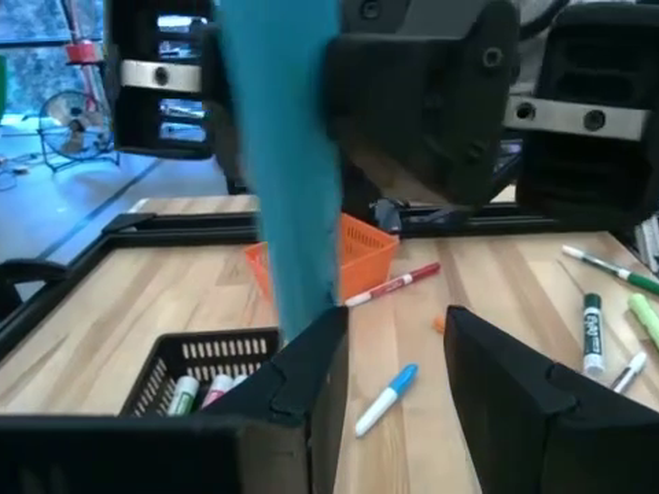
### Identify the one closer to the camera: pixel <519, 242> or pixel <183, 128>.
Pixel <183, 128>

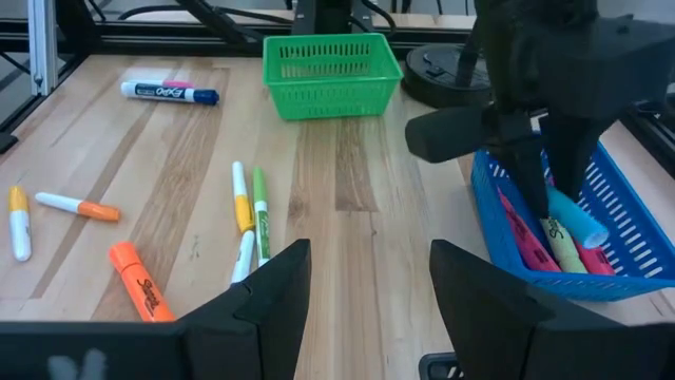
### Identify the one closer to the camera: pixel <545, 249> or pixel <121, 61>.
Pixel <545, 249>

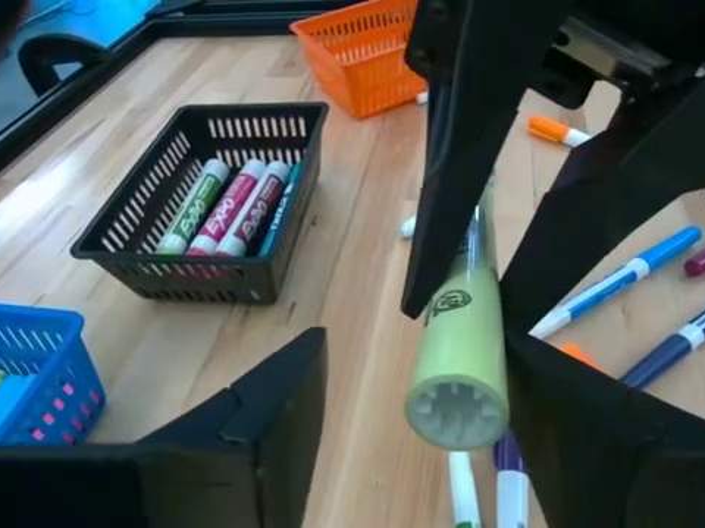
### Identify the one closer to the camera: pixel <191, 204> or pixel <210, 392>.
Pixel <210, 392>

